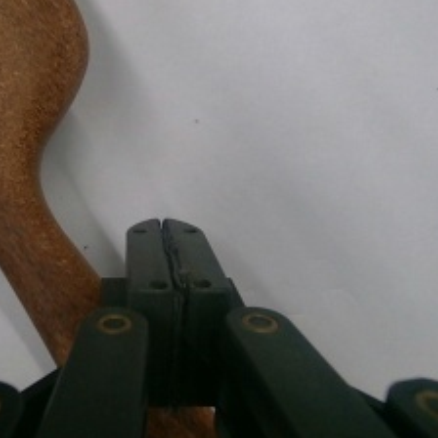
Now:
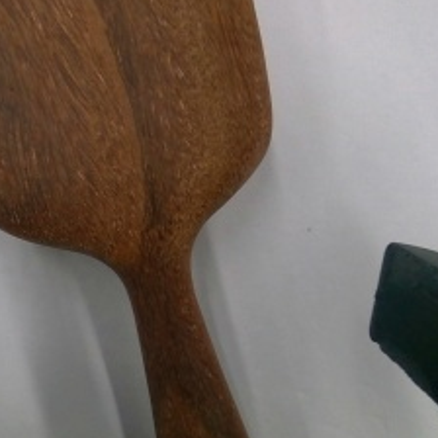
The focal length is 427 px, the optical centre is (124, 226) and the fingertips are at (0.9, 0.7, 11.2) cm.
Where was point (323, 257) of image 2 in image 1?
[221, 146]
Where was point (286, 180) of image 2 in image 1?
[152, 79]
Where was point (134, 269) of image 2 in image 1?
out of view
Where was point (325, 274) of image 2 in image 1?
[230, 163]
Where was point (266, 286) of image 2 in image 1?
[169, 197]
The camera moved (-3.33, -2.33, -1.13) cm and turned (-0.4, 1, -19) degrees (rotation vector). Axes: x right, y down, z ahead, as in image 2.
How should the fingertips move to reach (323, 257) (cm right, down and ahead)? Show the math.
Match in image 1: (221, 146)
Lens distortion: small
Corrected for the turn = (221, 146) rotated by (0.4, -1, 19) degrees = (235, 178)
Disparity in x = 235 - 323 = -88 px
Pixels from centre = 235 - 124 = 111 px
Depth = (focal length · move right - pixels from centre · move ahead) / disparity = (427 · (-3.33) - 111 · (-1.13)) / (-88) = (-1421.91 - (-125.43)) / (-88) = -1296.48 / (-88) = 14.7 cm
Right of the camera = (x - centre x) · depth / focal length = (323 - 124) · 14.7 / 427 = 6.9 cm
Down from the camera = (y - centre y) · depth / focal length = (257 - 226) · 14.7 / 427 = 1.1 cm
From the fingertips = (right, down, depth) - fingertips = (6.9, 1.1, 14.7) - (0.9, 0.7, 11.2) = (6.0, 0.4, 3.5) cm
Between the fingers? no
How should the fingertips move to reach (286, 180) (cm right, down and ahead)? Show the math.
Match in image 1: (152, 79)
Lens distortion: small
Corrected for the turn = (152, 79) rotated by (0.4, -1, 19) degrees = (192, 92)
Disparity in x = 192 - 286 = -94 px
Pixels from centre = 192 - 124 = 68 px
Depth = (focal length · move right - pixels from centre · move ahead) / disparity = (427 · (-3.33) - 68 · (-1.13)) / (-94) = (-1421.91 - (-76.84)) / (-94) = -1345.07 / (-94) = 14.3 cm
Right of the camera = (x - centre x) · depth / focal length = (286 - 124) · 14.3 / 427 = 5.4 cm
Down from the camera = (y - centre y) · depth / focal length = (180 - 226) · 14.3 / 427 = -1.5 cm
From the fingertips = (right, down, depth) - fingertips = (5.4, -1.5, 14.3) - (0.9, 0.7, 11.2) = (4.5, -2.2, 3.1) cm
Between the fingers? no
